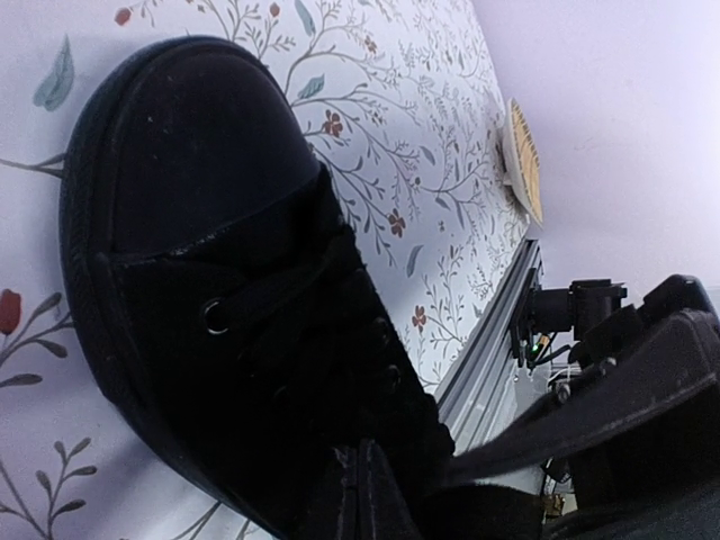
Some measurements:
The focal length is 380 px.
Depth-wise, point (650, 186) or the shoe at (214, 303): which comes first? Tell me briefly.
The shoe at (214, 303) is the nearer one.
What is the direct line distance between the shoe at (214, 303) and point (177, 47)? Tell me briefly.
Around 62 mm.
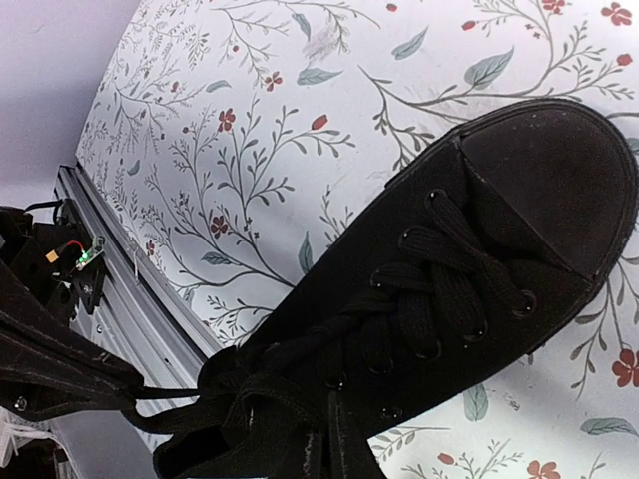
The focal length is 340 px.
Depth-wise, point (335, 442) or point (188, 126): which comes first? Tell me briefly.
Point (335, 442) is the nearer one.
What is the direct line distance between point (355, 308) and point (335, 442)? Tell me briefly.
Around 46 mm.
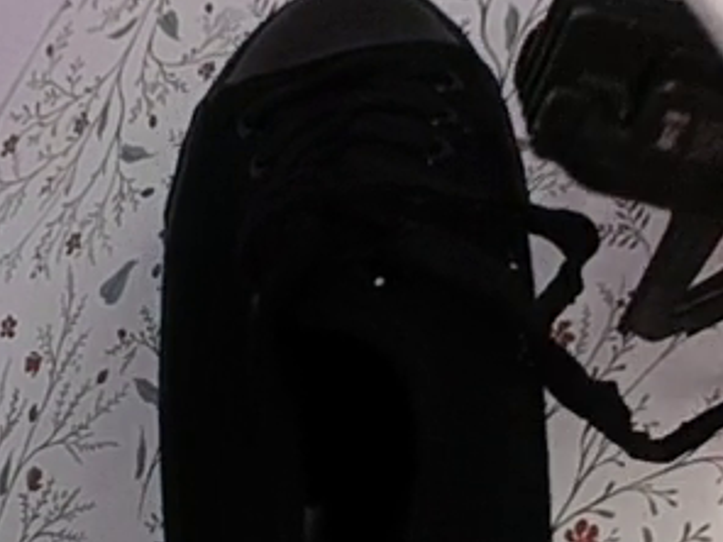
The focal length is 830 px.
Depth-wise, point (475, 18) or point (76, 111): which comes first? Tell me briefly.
Point (475, 18) is the nearer one.
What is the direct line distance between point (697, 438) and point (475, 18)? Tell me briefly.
Around 243 mm.
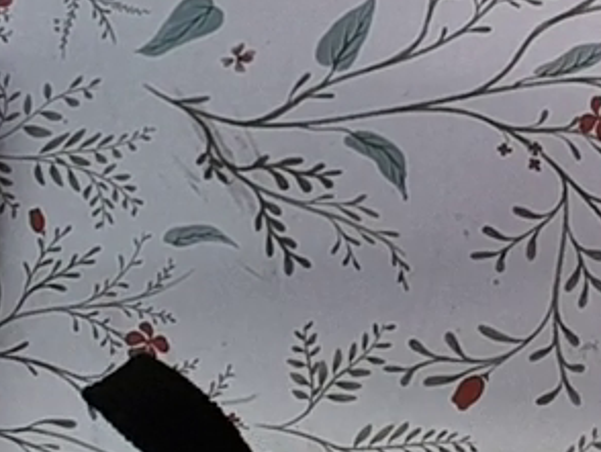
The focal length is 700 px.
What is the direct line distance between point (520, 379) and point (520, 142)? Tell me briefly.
Around 73 mm.
